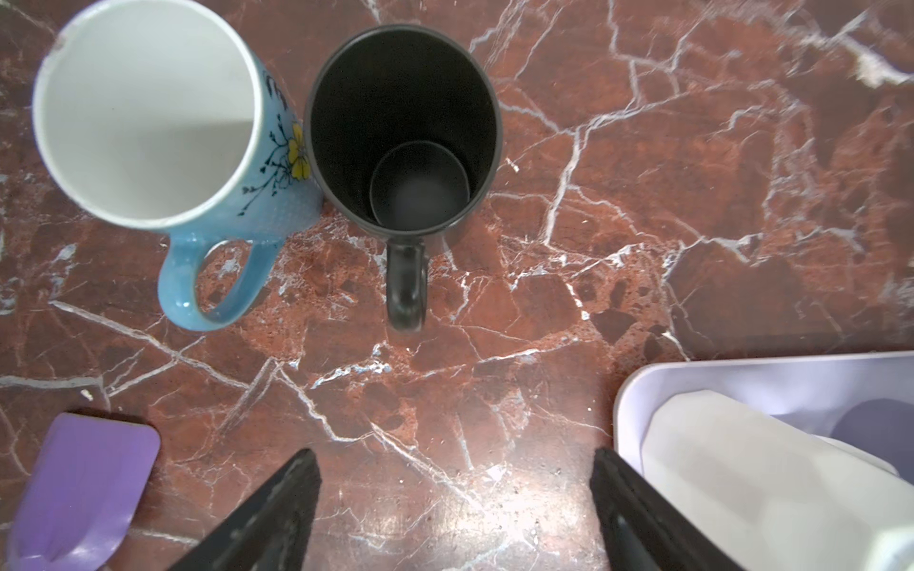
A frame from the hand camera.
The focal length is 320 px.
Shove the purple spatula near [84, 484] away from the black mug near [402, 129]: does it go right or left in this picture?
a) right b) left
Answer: b)
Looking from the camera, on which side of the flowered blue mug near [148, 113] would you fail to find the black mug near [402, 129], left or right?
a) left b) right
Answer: a)
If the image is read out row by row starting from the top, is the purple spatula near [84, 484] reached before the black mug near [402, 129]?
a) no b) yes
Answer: a)
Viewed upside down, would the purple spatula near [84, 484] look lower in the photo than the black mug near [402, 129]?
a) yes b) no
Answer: b)
